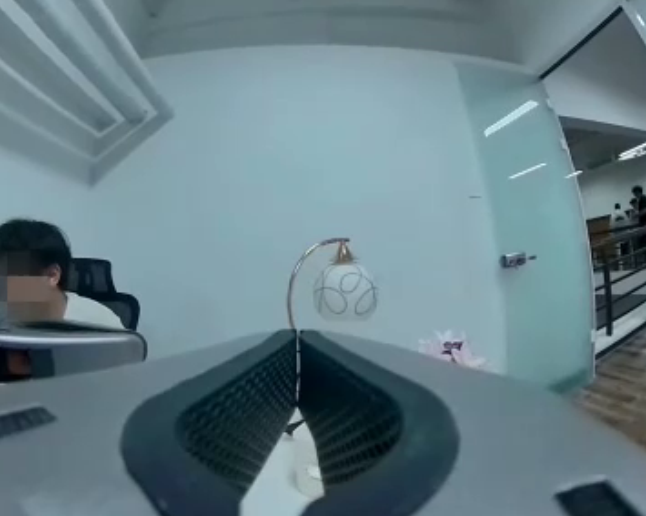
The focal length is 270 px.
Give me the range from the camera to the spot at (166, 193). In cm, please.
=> 132.0 centimeters
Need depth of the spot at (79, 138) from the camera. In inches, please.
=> 45.0 inches
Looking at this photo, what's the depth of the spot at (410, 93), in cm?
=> 146.5 centimeters
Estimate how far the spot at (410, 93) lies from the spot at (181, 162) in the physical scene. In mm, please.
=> 1439 millimeters
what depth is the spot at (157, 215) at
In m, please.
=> 1.315 meters
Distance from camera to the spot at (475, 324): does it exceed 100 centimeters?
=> Yes
